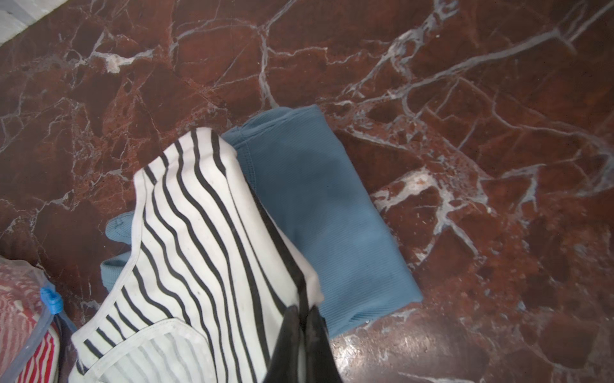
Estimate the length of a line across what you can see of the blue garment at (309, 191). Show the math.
Real span ~ 18.5 cm
Endpoints: (266, 111), (378, 317)
Apparent span = sqrt((378 - 266)**2 + (317 - 111)**2) = 234 px
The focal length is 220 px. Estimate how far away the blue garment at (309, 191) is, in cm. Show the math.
Distance from the camera = focal length * real span / apparent span = 220 * 18.5 / 234 = 17.4 cm
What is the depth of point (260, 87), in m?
0.21
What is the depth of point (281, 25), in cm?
20.9
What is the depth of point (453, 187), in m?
0.18
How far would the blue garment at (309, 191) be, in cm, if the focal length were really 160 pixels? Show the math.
Distance from the camera = focal length * real span / apparent span = 160 * 18.5 / 234 = 12.6 cm
